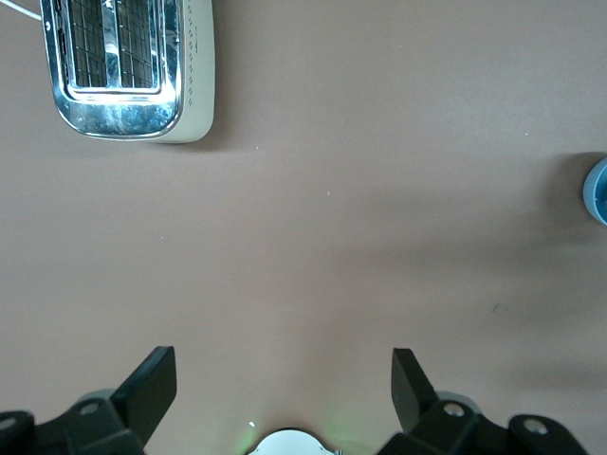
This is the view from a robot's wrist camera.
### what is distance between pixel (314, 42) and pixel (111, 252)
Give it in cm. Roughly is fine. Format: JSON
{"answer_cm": 49}

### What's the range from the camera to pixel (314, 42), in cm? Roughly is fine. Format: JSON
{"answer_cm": 58}

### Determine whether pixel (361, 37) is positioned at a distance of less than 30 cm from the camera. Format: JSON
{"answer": false}

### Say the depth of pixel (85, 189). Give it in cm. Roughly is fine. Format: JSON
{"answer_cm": 62}

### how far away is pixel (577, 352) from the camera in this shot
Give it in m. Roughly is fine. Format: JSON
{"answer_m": 0.69}

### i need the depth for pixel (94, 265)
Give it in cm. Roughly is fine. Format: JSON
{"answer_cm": 65}

